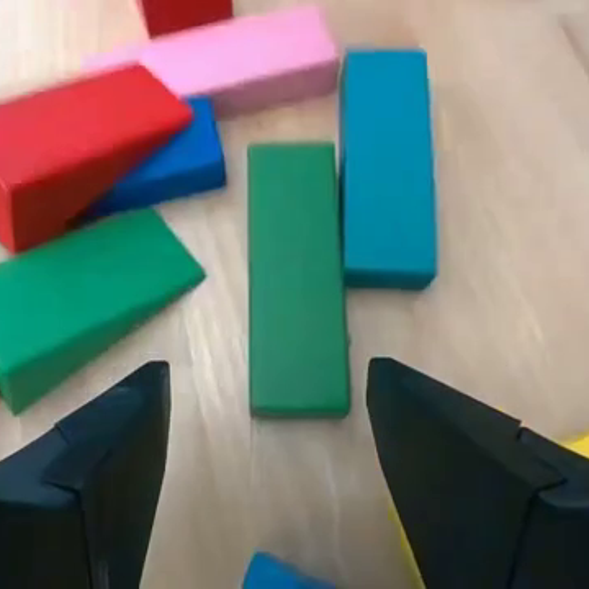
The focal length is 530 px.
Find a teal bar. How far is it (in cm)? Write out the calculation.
Location: (385, 164)
Edge pixels: (340, 172), (433, 168)
Size in the image = √((433 - 340)² + (172 - 168)²) = 93 px
Real size ≈ 2.6 cm
Distance from the camera = focal length × real size / size in the image = 530 × 2.6 / 93 = 14.8 cm
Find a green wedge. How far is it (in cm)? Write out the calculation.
Location: (77, 303)
Edge pixels: (39, 248), (110, 346)
Size in the image = √((110 - 39)² + (346 - 248)²) = 121 px
Real size ≈ 3.1 cm
Distance from the camera = focal length × real size / size in the image = 530 × 3.1 / 121 = 13.6 cm
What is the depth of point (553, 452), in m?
0.07
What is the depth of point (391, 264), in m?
0.14
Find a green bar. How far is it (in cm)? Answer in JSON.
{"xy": [296, 270], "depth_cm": 13.5}
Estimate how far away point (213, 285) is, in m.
0.15
